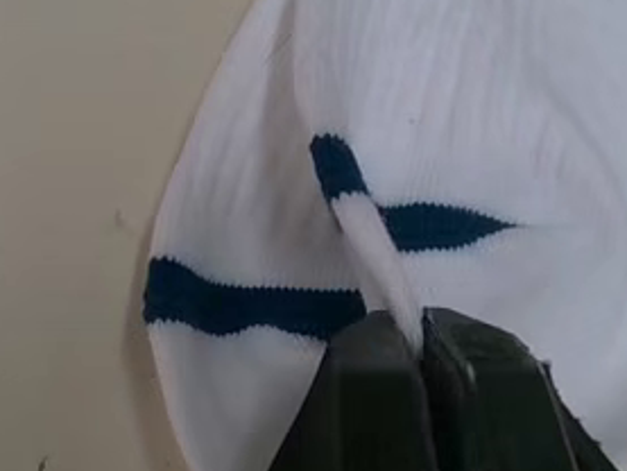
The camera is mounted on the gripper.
- Guess how far the surface at <567, 275> is from the lens. Measure in mm. No need to be exact. Write numbers in words.
- one hundred sixteen millimetres
- What's the camera depth reading for the surface at <139, 401> in mm? No need to be exact. Write numbers in words.
- one hundred sixteen millimetres
- How far off is the surface at <275, 268> from the surface at <567, 275> in mm? No need to be exact. Write numbers in words.
- thirty-eight millimetres
- Report the depth value at the surface at <426, 234>. Measure in mm. No need to be exact. Write numbers in words.
- one hundred fifteen millimetres
- How far away does the surface at <168, 103> sit from the point where this was shot in mm? No need to be exact. Write numbers in words.
- one hundred thirty-nine millimetres
- Estimate the distance between the camera and the surface at <275, 268>. Measure in mm. No need to be exact. Write numbers in words.
- one hundred thirteen millimetres
- The surface at <139, 227>: more than 60 millimetres from the lens or not? Yes or no?
- yes
- Report the depth value at the surface at <3, 164>. Measure in mm. No need to be exact. Write numbers in words.
- one hundred thirty-three millimetres
